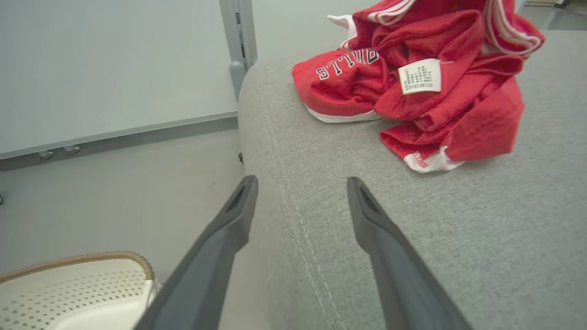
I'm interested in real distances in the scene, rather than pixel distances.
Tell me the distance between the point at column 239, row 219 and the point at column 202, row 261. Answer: 2.0 centimetres
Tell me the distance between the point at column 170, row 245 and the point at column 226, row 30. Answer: 55.8 centimetres
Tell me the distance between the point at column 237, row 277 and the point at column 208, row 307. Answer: 45.5 centimetres
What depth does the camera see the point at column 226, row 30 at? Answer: 59.1 centimetres
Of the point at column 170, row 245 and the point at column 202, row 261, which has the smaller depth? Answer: The point at column 202, row 261
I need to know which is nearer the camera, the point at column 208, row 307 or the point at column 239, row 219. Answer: The point at column 208, row 307
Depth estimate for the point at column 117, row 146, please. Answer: 76.0 centimetres
